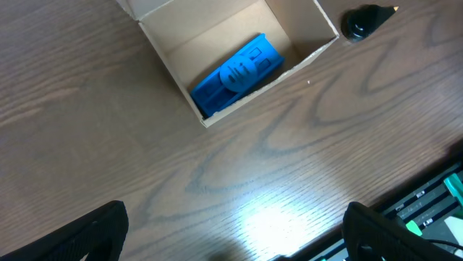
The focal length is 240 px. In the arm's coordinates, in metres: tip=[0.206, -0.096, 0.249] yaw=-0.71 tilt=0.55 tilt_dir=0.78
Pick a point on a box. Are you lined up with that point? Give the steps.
Box: pixel (198, 30)
Where the gripper would land: (223, 169)
Gap right in the image: about -0.042 m
Gap up in the image: about 0.214 m
Image right, in the arm's axes = (cos(yaw), sin(yaw)) = (cos(-0.71), sin(-0.71)) = (0.758, -0.652)
Image up, in the arm's axes = (-sin(yaw), cos(yaw)) = (0.652, 0.758)
Move = gap right * image right + gap up * image up = -0.042 * (0.758, -0.652) + 0.214 * (0.652, 0.758) = (0.108, 0.190) m
New position = tip + move = (0.206, -0.096) + (0.108, 0.190) = (0.314, 0.094) m
Length of the move = sqrt(0.108^2 + 0.190^2) = 0.219 m
Lined up (within 0.02 m)? 0.219 >= 0.02, so no
